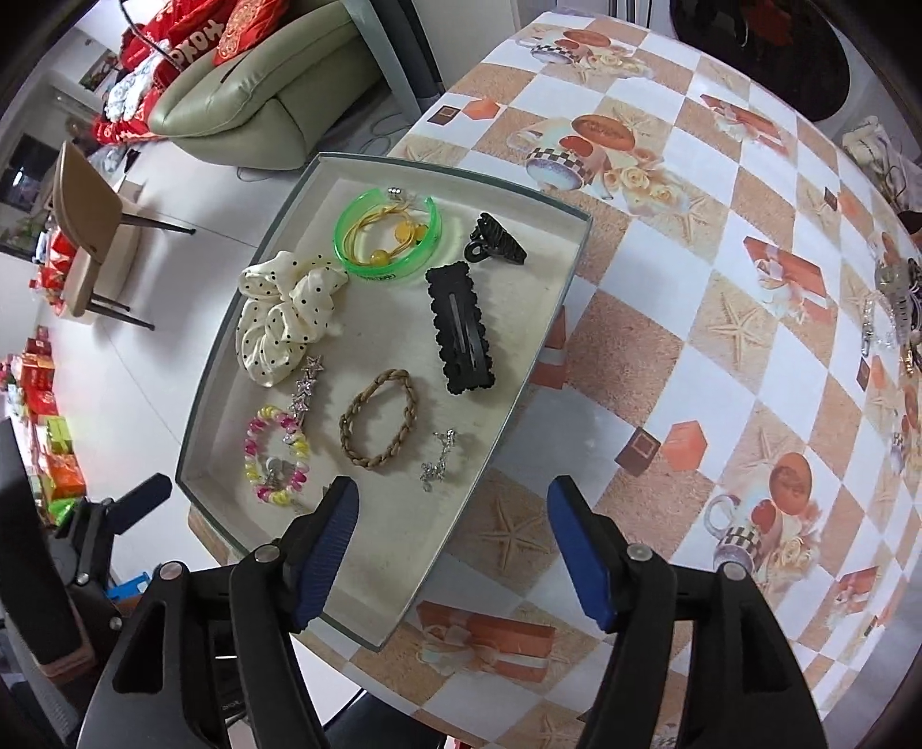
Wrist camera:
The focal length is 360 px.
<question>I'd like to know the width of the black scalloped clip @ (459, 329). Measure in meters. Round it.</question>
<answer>Approximately 0.03 metres</answer>
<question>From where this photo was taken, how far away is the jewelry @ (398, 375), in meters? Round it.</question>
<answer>Approximately 0.21 metres</answer>
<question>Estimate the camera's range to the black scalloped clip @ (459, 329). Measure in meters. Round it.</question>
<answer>Approximately 0.21 metres</answer>
